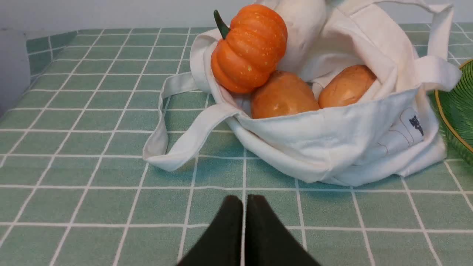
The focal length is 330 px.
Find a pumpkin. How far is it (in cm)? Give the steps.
Location: (248, 53)
Edges: (216, 46), (285, 51)
Apparent span = sqrt((285 - 216)^2 + (51 - 46)^2) = 69 px
Actual span ≈ 6.4 cm
Distance = focal length * actual span / apparent span = 330 * 6.4 / 69 = 30.6 cm
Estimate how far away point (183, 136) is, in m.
0.28
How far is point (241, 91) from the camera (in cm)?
32.5
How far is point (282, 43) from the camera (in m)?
0.31
